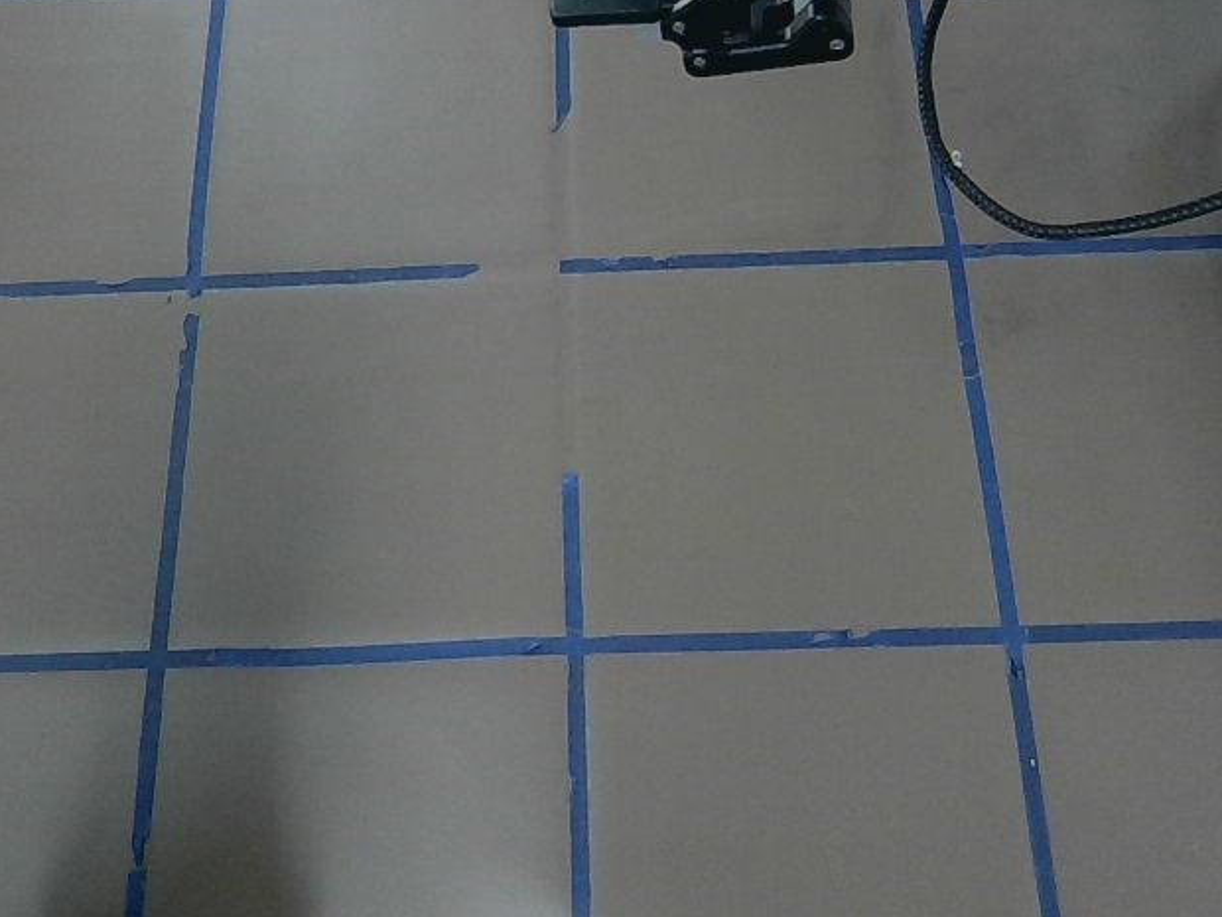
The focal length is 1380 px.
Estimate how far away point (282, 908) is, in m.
0.74
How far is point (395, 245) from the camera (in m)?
0.90
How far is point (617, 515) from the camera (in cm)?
81.2
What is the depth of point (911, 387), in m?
0.84
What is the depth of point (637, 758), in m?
0.76
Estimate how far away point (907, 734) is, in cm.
76.0
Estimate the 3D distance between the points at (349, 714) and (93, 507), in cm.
20.4
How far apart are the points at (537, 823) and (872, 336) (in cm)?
35.2
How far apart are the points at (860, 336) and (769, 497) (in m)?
0.12
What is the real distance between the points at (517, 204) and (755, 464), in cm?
23.0
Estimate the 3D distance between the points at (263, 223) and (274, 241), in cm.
1.5
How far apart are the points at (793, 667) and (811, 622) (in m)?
0.03
